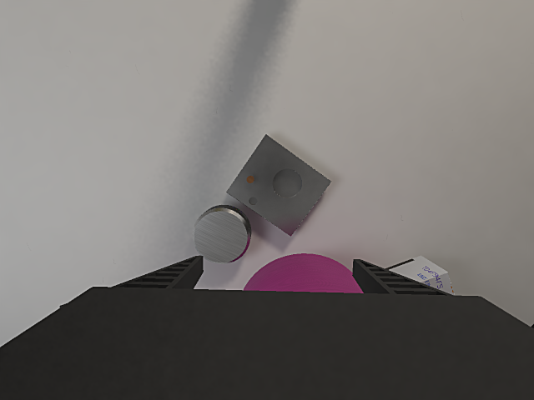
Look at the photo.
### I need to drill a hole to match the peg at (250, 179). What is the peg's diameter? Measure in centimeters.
1 cm.

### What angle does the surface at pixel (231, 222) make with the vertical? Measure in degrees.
90°.

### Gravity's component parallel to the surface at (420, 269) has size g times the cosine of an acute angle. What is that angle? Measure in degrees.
0°.

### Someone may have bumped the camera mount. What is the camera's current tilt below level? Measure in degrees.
81°.

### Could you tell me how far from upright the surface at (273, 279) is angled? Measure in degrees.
5°.

